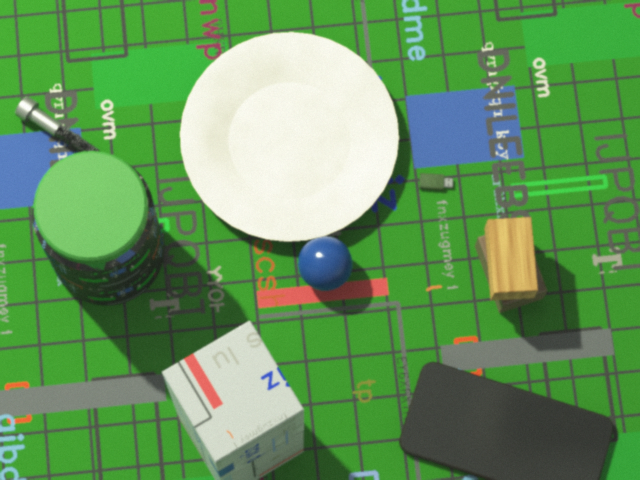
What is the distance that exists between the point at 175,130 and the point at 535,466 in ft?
1.290

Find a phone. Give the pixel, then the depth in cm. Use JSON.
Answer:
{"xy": [501, 429], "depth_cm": 153.3}

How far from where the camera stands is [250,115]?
1.598 metres

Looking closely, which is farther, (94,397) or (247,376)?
(94,397)

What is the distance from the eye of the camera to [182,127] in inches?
62.23

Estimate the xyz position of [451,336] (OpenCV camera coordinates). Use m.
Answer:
(0.104, 0.076, 1.559)

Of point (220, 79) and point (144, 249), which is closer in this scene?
point (144, 249)

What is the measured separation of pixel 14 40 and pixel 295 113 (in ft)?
0.782

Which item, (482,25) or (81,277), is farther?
(482,25)

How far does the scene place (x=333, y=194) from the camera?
5.178 ft

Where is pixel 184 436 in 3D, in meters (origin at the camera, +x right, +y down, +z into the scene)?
(-0.105, 0.153, 1.538)

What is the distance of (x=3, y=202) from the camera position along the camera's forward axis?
62.29 inches

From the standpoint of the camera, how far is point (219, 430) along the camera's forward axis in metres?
1.334

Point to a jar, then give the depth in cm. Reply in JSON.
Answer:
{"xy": [99, 227], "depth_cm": 142.9}

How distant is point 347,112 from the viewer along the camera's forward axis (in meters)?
1.598

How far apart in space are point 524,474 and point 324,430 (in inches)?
6.23

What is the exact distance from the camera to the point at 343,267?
1.535 metres

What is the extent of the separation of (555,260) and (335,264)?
181 mm

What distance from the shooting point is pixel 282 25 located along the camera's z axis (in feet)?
5.320
